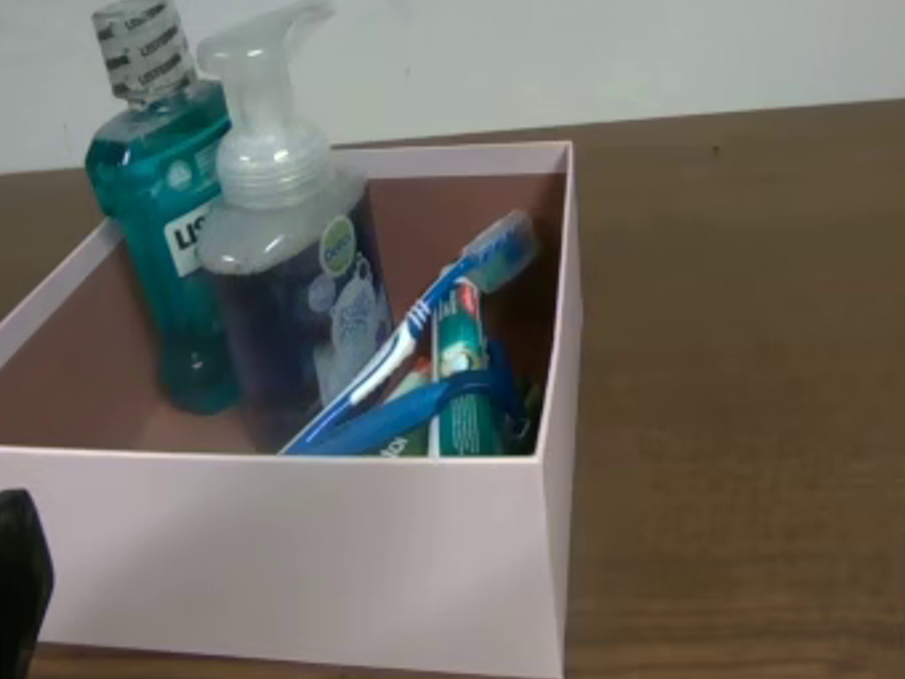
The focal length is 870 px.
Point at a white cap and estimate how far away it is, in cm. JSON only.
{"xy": [139, 33], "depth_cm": 33.0}
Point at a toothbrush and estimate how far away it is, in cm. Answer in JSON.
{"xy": [501, 251], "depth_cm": 38.7}
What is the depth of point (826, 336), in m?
0.387
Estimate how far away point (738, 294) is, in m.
0.423
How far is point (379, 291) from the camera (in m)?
0.376
